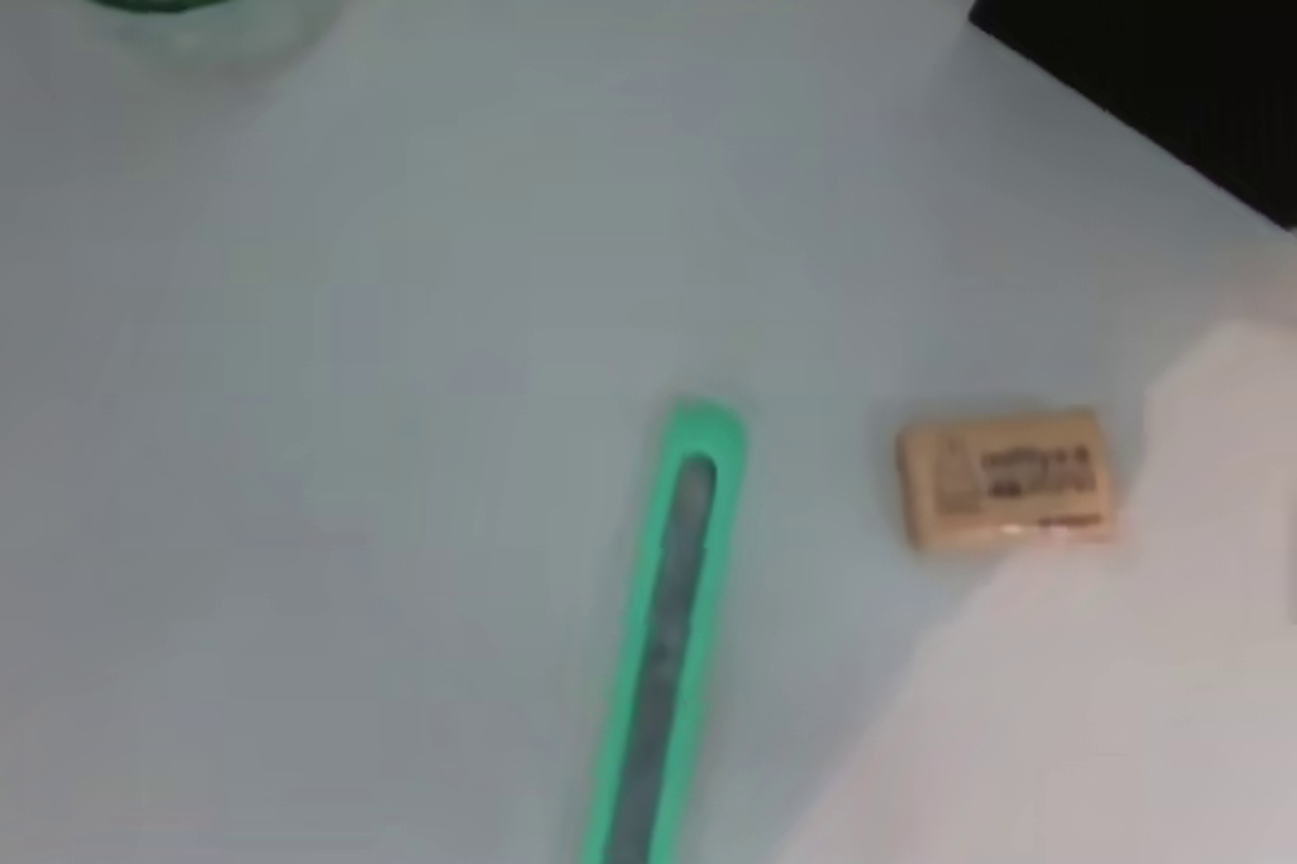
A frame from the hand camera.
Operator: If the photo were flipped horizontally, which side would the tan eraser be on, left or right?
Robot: left
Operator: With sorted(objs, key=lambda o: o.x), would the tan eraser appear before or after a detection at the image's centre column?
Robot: after
